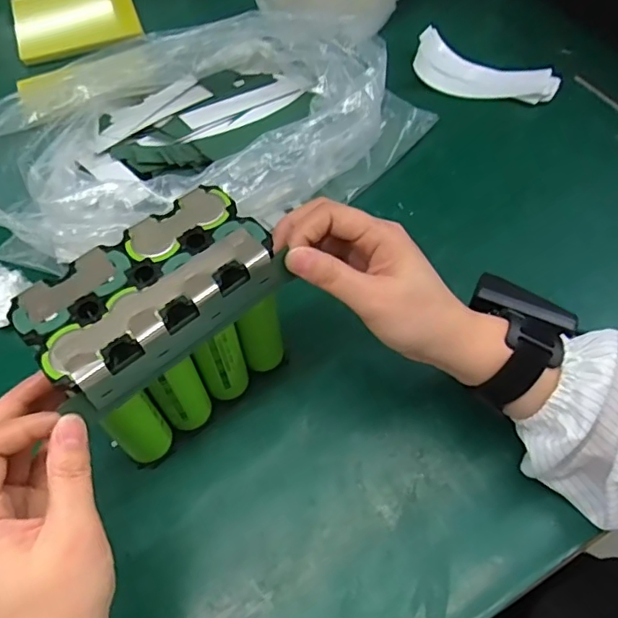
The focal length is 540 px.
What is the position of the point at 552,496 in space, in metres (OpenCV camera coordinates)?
(0.161, 0.124, 0.361)

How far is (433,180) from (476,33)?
285 mm

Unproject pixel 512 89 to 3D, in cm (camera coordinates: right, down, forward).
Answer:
(21.1, -22.8, 56.5)

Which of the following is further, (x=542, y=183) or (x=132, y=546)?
(x=542, y=183)

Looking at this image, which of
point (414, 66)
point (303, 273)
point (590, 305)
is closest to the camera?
point (303, 273)

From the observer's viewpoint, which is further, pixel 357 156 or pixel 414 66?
pixel 414 66

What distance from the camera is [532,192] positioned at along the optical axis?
498 mm

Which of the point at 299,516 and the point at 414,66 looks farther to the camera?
the point at 414,66

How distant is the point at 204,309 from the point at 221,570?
0.575ft

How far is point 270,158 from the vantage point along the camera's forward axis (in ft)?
1.413

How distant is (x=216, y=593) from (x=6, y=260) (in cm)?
32.3

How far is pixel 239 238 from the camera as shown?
1.008 ft

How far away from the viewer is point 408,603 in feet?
1.089

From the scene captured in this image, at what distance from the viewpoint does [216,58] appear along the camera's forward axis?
0.535 metres

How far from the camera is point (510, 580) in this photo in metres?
0.337

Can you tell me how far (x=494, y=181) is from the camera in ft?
1.671

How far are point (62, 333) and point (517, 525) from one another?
300 mm

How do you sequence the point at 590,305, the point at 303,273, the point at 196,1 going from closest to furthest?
the point at 303,273, the point at 590,305, the point at 196,1

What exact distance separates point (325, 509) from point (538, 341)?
0.174 metres

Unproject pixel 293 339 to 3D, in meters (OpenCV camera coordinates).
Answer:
(-0.012, 0.024, 0.425)

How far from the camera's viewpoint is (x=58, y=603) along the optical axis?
247mm

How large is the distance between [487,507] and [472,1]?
614mm

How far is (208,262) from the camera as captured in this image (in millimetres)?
298
